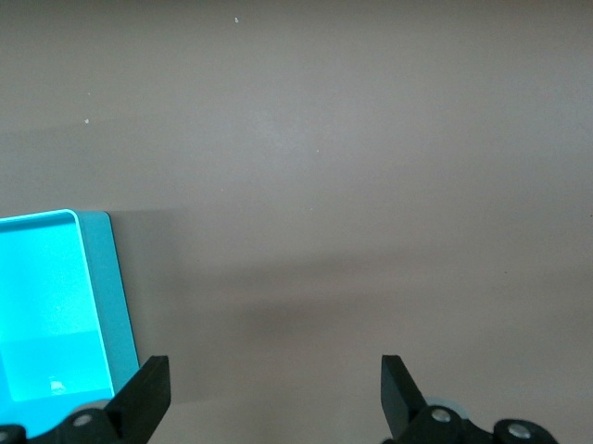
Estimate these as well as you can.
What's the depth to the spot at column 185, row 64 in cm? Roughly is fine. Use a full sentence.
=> The depth of the spot at column 185, row 64 is 55 centimeters.
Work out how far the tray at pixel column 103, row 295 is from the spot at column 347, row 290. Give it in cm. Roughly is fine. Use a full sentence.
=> As the crow flies, the tray at pixel column 103, row 295 to the spot at column 347, row 290 is 38 centimeters.
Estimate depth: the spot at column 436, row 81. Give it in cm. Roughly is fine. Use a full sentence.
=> Judging by eye, the spot at column 436, row 81 is 56 centimeters from the camera.
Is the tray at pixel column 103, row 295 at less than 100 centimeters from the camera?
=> yes
